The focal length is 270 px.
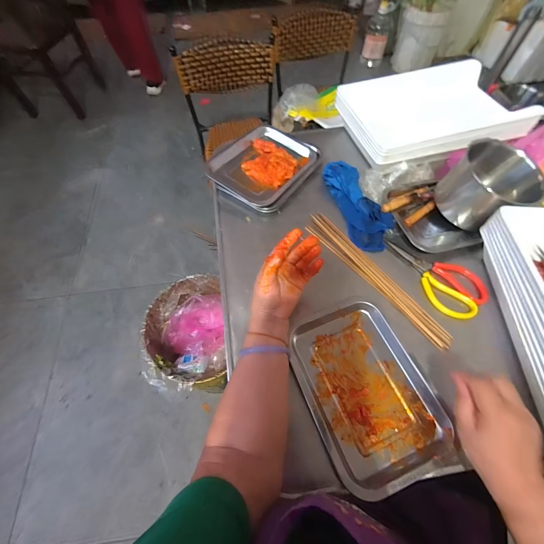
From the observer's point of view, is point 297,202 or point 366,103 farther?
point 366,103

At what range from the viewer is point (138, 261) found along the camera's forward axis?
1.250 meters

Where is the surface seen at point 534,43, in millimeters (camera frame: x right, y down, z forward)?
(1770, -1541, 1825)

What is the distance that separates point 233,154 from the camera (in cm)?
66.8

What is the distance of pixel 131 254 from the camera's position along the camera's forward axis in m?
1.262

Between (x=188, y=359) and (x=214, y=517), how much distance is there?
1.709ft

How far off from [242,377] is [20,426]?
1.078 m

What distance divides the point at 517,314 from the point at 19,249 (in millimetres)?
1839

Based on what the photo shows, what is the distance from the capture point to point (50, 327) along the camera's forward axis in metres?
1.096

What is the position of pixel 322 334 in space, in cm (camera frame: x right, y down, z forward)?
(8.7, 10.7, 46.6)

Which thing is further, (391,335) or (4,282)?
(4,282)

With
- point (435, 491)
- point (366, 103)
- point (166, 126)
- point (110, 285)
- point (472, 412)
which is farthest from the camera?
point (166, 126)

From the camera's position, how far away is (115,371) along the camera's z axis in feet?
3.268

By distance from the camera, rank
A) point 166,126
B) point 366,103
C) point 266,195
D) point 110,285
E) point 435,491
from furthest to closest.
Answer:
point 166,126, point 110,285, point 366,103, point 266,195, point 435,491

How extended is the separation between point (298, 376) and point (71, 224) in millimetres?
1405

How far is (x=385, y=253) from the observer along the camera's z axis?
0.571 meters

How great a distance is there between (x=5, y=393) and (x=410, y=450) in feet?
4.431

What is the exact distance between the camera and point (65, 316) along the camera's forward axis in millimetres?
1118

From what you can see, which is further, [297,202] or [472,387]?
[297,202]

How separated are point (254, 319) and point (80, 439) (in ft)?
3.043

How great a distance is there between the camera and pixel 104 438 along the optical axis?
0.902 meters

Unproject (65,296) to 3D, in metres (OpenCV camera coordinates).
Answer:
(-0.889, 0.106, 1.164)

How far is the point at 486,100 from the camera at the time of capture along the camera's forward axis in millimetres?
720
